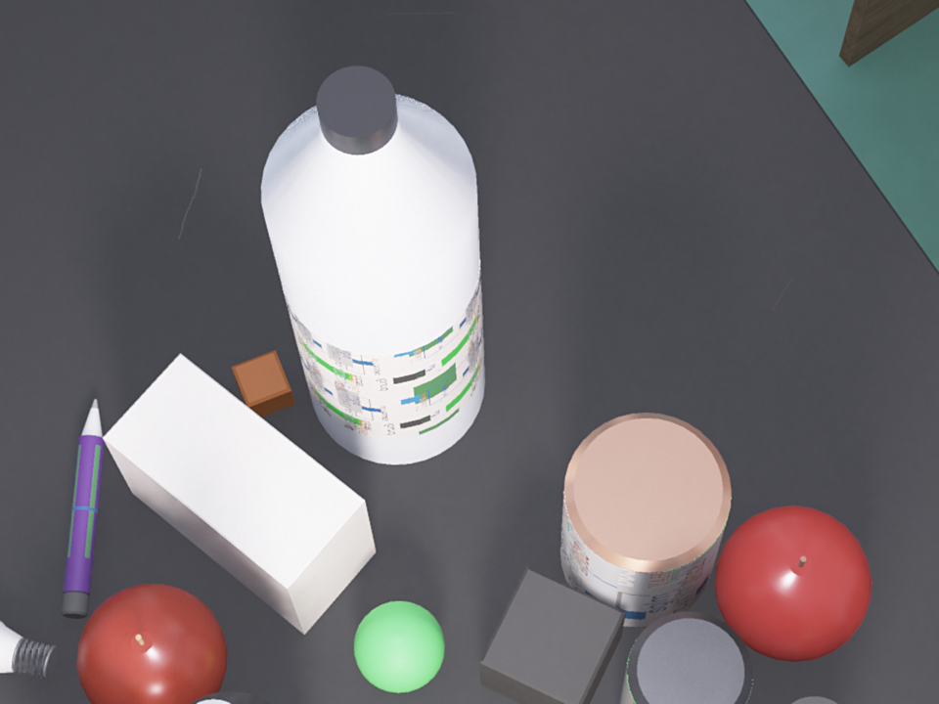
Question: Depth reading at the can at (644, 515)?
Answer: 40.1 inches.

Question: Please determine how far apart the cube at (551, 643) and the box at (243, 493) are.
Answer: 6.2 inches.

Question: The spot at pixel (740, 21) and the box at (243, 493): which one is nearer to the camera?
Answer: The box at (243, 493).

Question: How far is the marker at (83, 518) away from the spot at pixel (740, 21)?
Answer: 17.0 inches.

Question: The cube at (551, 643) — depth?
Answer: 41.8 inches.

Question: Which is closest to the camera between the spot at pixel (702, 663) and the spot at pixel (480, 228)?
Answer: The spot at pixel (702, 663).

